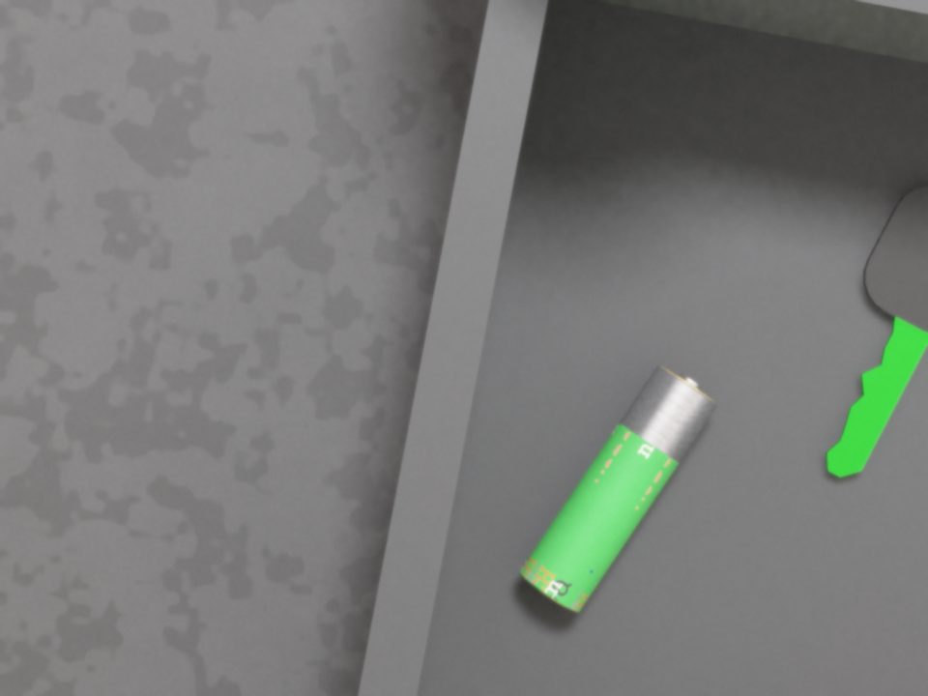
(1) What depth does the camera see the battery at pixel x=618, y=488 at? Roughly is fine.
Solution: 56 cm
(2) What depth does the camera see the spot at x=855, y=539 at? Roughly is fine.
Solution: 57 cm
(3) What depth does the camera see the spot at x=627, y=502 at? Roughly is fine.
Solution: 56 cm
(4) What depth does the camera see the spot at x=535, y=353 at? Roughly is fine.
Solution: 57 cm
(5) What depth does the camera see the spot at x=365, y=507 at? Roughly is fine.
Solution: 58 cm
